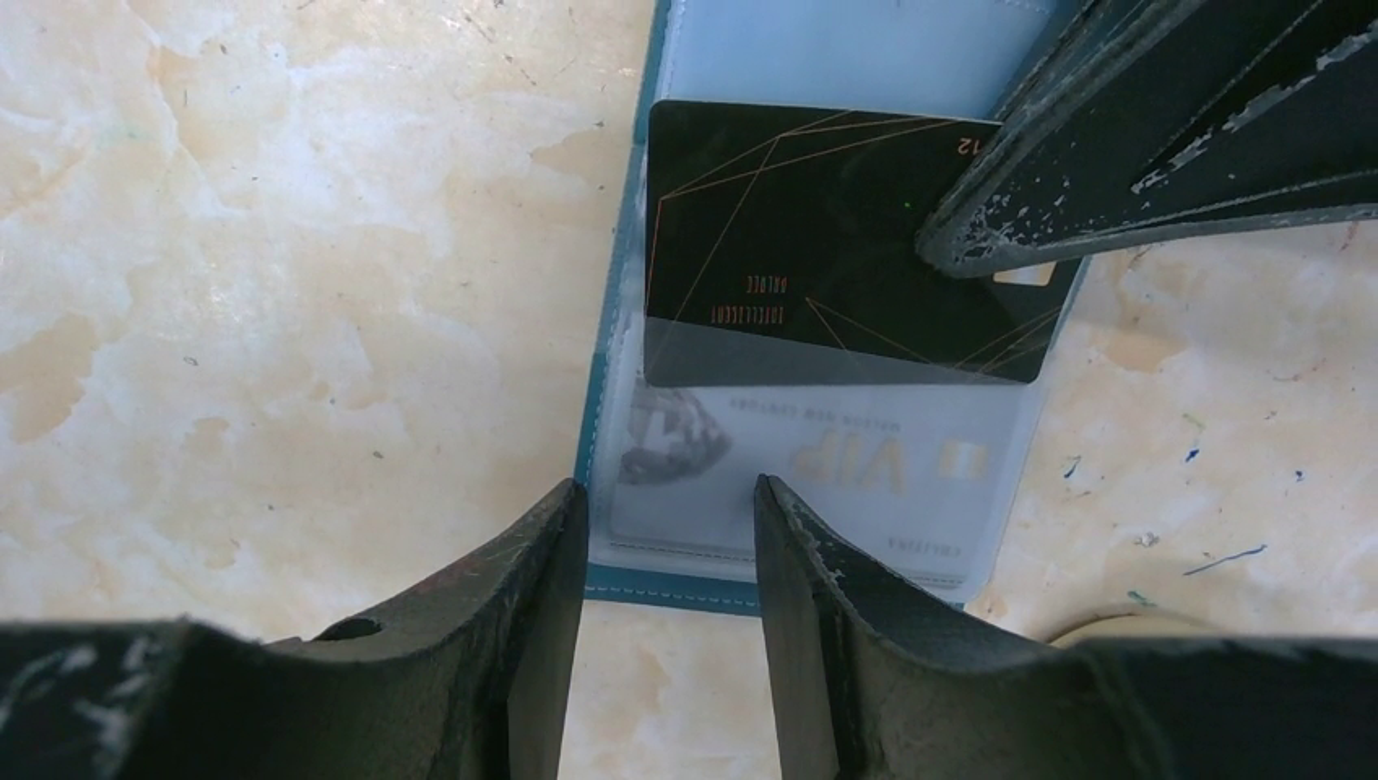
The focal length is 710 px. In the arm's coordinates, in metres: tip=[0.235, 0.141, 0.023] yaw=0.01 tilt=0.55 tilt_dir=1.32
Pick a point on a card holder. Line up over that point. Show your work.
Card holder: pixel (675, 585)
Going straight down, the gripper lands at: (670, 491)
Offset right in the picture: about 0.001 m
Offset up in the picture: about -0.024 m
Picture right, in the arm's axes = (cos(yaw), sin(yaw)) = (cos(0.01), sin(0.01)) = (1.000, 0.010)
Picture up, in the arm's axes = (-sin(yaw), cos(yaw)) = (-0.010, 1.000)
Move = offset right * picture right + offset up * picture up = 0.001 * (1.000, 0.010) + (-0.024) * (-0.010, 1.000) = (0.001, -0.024) m
New position = tip + move = (0.235, 0.141) + (0.001, -0.024) = (0.236, 0.117) m
Length of the move = sqrt(0.001^2 + (-0.024)^2) = 0.024 m
Lined up to begin with (within 0.02 m)? 0.024 >= 0.02, so no
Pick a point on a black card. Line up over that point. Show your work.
Black card: pixel (813, 244)
Going straight down, the gripper lands at: (670, 491)
Offset right in the picture: about 0.028 m
Offset up in the picture: about 0.052 m
Picture right, in the arm's axes = (cos(yaw), sin(yaw)) = (cos(0.01), sin(0.01)) = (1.000, 0.010)
Picture up, in the arm's axes = (-sin(yaw), cos(yaw)) = (-0.010, 1.000)
Move = offset right * picture right + offset up * picture up = 0.028 * (1.000, 0.010) + 0.052 * (-0.010, 1.000) = (0.027, 0.052) m
New position = tip + move = (0.235, 0.141) + (0.027, 0.052) = (0.262, 0.193) m
Length of the move = sqrt(0.027^2 + 0.052^2) = 0.059 m
Lined up to begin with (within 0.02 m)? 0.059 >= 0.02, so no
